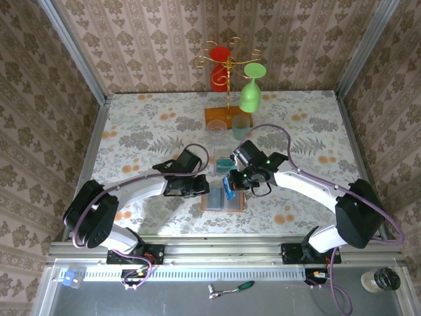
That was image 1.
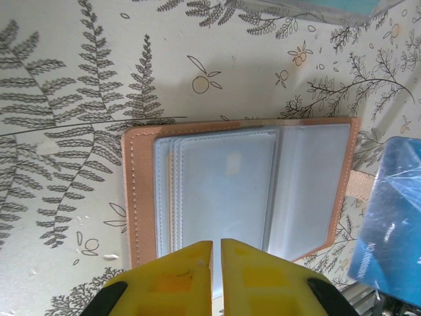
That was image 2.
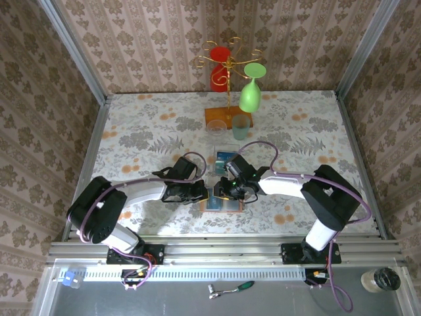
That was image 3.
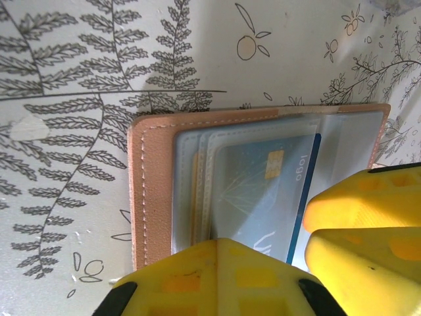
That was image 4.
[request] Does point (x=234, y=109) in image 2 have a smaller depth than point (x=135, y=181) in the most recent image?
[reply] no
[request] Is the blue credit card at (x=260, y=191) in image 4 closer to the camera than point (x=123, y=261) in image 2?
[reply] yes
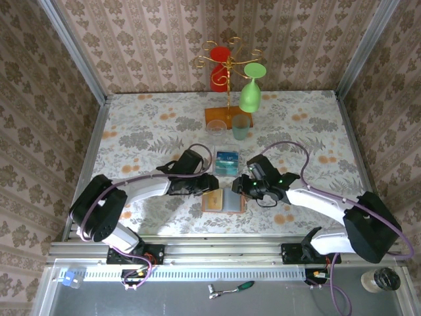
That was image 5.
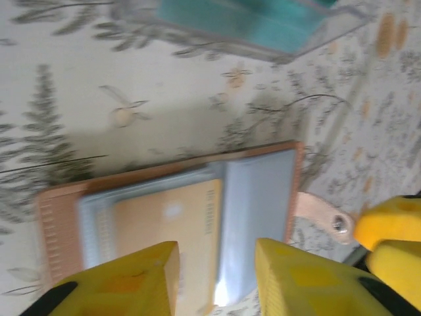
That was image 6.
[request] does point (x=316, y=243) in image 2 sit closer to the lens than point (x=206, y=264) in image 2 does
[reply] no
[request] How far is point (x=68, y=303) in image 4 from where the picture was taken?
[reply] about 80 mm
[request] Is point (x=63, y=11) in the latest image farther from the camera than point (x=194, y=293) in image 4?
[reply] yes
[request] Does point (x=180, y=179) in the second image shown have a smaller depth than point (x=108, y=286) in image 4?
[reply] no
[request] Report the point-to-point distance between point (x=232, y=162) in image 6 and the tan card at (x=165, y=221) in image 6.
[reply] about 46 mm
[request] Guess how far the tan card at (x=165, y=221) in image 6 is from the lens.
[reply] about 114 mm
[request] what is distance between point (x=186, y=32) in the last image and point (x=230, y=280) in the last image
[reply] about 140 mm
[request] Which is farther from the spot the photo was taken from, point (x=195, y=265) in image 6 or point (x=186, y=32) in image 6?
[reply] point (x=195, y=265) in image 6
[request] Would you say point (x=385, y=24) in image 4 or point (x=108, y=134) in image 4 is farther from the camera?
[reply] point (x=385, y=24) in image 4
